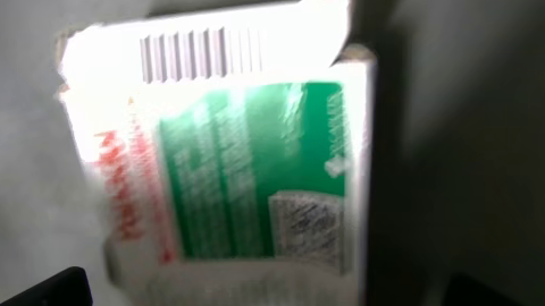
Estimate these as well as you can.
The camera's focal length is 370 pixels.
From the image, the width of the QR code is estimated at twelve millimetres.
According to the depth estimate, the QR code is sixty-four millimetres from the camera.
